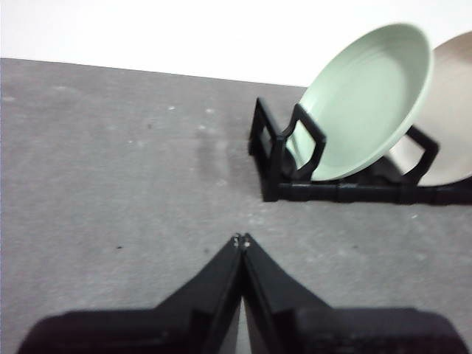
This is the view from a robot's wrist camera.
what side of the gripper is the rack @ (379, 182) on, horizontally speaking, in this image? Right
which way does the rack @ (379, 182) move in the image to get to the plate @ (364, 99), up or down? Up
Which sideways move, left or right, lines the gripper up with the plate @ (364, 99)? Right
